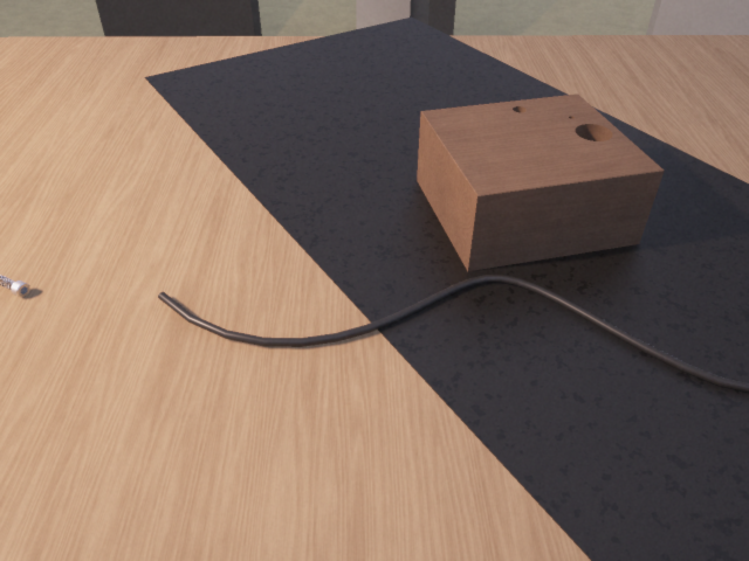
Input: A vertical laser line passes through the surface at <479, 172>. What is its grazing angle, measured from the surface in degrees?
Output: around 90°
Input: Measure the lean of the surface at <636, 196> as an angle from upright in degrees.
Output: around 0°
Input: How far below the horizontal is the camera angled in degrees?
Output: around 41°
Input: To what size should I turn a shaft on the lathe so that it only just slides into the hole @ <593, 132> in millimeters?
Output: around 25 mm
